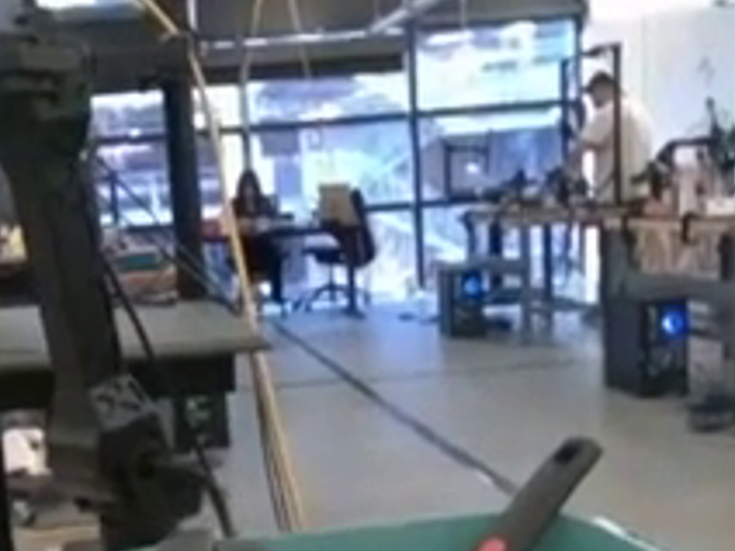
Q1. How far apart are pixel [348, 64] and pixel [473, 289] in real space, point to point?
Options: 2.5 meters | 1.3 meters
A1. 1.3 meters

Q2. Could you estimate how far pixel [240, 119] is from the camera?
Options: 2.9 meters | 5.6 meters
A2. 5.6 meters

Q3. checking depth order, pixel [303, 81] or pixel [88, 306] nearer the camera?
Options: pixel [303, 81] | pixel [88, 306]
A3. pixel [88, 306]

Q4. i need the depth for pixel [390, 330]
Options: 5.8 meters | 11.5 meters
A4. 5.8 meters

